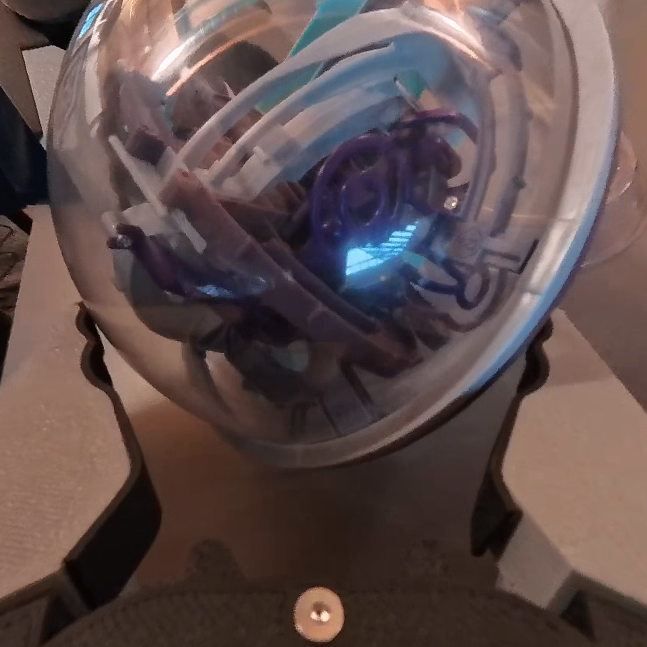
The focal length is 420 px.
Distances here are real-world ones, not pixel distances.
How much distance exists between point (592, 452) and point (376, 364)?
0.141 ft

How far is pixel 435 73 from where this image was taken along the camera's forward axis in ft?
0.294

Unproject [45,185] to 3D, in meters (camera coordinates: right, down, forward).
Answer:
(-0.221, -0.110, 0.330)

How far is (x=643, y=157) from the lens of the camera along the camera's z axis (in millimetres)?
219

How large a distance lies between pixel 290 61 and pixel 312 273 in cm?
4.6

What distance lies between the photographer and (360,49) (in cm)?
8.9

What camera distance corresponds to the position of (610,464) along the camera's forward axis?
0.074 meters

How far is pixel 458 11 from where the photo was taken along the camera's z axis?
0.299 feet

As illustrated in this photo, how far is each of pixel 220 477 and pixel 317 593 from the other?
5.90 inches

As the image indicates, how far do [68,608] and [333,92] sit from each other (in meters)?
0.101

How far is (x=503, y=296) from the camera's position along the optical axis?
86mm

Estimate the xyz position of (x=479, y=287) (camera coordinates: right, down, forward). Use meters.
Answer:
(0.032, -0.007, 0.088)

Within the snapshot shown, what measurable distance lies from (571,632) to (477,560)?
0.118 meters

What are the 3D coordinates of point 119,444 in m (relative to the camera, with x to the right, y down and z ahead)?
(-0.037, 0.022, 0.075)

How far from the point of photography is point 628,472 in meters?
0.073

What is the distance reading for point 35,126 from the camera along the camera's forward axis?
17.1cm

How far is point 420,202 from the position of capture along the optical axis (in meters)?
0.090
